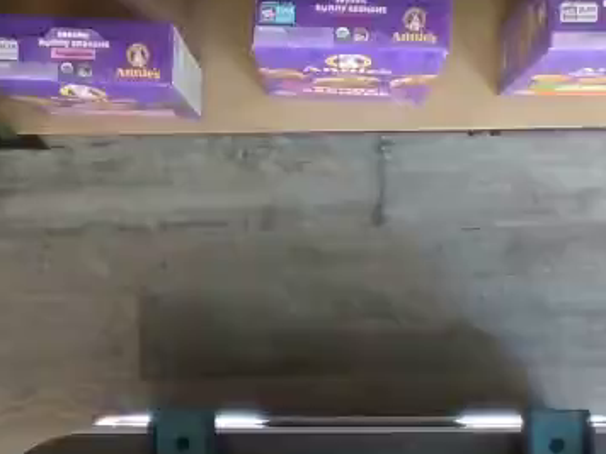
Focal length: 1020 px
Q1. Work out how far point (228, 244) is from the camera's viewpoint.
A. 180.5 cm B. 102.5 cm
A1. B

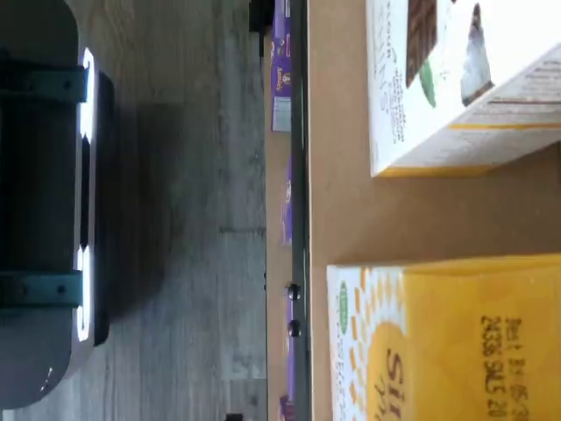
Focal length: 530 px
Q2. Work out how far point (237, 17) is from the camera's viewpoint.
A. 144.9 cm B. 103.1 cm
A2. B

